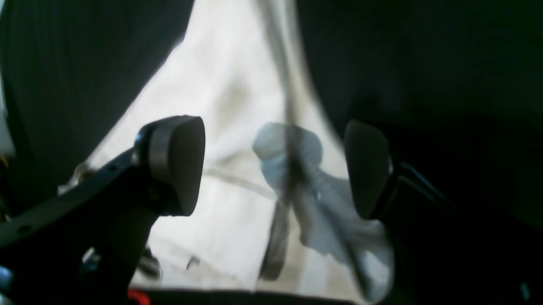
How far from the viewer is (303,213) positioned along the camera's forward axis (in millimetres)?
168

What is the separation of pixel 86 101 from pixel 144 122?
5.13 inches

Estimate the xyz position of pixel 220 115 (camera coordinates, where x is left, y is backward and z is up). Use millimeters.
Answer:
(41, -182, 30)

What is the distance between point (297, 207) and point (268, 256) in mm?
52

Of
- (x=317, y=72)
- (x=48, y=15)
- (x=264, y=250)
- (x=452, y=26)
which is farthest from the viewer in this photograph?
(x=48, y=15)

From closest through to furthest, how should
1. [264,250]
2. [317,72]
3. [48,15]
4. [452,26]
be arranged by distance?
[452,26] → [317,72] → [264,250] → [48,15]

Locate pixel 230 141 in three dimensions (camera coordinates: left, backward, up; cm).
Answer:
(3.2, -18.2, 0.9)

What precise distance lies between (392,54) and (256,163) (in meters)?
0.110

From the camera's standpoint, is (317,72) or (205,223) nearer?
(317,72)

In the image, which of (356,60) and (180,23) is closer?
(356,60)

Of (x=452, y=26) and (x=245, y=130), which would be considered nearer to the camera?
(x=452, y=26)

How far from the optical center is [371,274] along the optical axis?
0.487 feet

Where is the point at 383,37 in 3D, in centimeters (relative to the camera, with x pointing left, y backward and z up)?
(-5.8, -12.1, 6.1)

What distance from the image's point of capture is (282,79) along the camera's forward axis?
153 mm

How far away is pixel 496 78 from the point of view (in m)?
0.103

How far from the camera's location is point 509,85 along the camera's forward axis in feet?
0.331

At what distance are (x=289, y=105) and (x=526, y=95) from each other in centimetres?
11.4

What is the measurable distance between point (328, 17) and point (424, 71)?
6.0 cm

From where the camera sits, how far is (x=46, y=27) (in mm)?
325

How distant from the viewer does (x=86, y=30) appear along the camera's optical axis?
0.271 meters

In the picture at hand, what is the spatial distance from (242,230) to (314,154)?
0.093 metres

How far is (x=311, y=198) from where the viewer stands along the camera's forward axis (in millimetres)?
164

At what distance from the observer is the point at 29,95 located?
416mm
